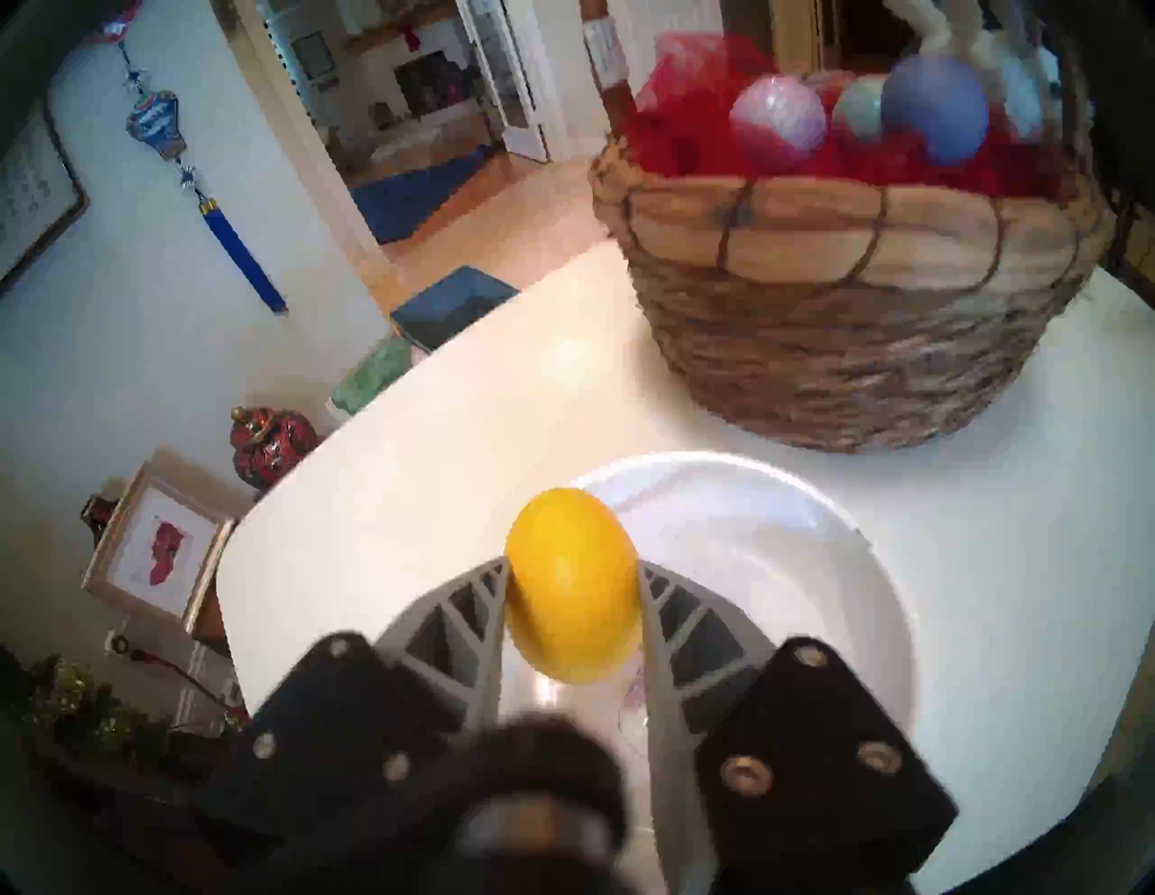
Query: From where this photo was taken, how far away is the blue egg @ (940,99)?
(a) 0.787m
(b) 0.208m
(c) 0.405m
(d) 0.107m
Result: d
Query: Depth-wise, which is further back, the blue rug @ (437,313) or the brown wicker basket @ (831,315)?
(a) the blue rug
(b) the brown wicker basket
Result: a
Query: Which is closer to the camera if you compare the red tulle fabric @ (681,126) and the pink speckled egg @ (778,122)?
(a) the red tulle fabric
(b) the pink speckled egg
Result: b
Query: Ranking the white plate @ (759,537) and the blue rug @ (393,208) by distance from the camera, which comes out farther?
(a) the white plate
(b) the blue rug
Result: b
